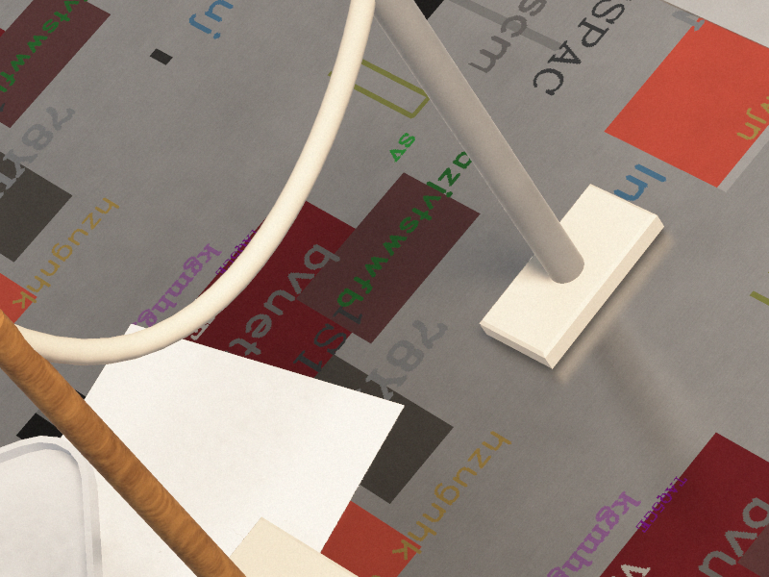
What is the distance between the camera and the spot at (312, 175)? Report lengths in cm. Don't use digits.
One hundred fifty-eight centimetres.

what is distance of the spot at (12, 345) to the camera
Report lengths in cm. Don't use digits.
One hundred forty-eight centimetres.

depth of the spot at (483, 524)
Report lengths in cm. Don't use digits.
One hundred seventy centimetres.

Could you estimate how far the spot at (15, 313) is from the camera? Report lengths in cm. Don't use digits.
One hundred ninety-four centimetres.

